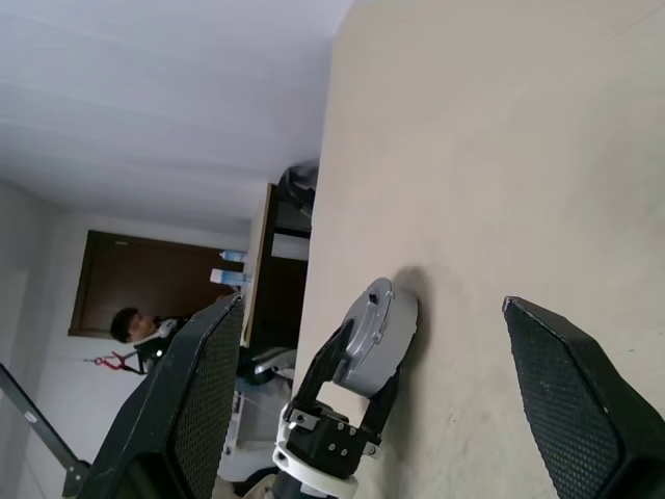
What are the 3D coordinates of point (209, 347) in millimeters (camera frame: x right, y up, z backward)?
(-22, -19, -78)

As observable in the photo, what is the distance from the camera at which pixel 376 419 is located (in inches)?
11.50

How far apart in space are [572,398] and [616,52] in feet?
0.530

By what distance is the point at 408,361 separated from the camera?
300mm

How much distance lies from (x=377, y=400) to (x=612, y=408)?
0.804 ft

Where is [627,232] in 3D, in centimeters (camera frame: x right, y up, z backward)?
(11.2, 0.6, -15.0)

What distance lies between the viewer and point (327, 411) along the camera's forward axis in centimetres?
30.0

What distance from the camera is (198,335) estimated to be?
7.9cm

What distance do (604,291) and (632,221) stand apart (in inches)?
1.10

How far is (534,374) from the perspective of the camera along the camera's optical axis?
0.087 m

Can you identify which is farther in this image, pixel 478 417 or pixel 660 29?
pixel 478 417

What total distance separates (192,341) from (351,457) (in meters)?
0.243

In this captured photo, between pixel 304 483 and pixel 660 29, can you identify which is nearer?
pixel 660 29

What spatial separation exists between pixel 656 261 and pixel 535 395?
0.297ft

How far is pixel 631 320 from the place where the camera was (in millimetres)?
144

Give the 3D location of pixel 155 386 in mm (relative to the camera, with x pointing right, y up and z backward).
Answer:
(-29, -23, -69)

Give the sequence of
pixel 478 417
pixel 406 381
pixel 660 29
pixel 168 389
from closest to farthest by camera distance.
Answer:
pixel 168 389 < pixel 660 29 < pixel 478 417 < pixel 406 381

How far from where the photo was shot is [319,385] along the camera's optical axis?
301 millimetres

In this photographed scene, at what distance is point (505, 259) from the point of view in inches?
8.53

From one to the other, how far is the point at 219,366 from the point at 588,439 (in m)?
0.068

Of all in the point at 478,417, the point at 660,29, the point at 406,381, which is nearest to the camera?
the point at 660,29

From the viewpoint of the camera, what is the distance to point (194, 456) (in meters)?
0.069

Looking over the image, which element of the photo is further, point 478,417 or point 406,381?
point 406,381
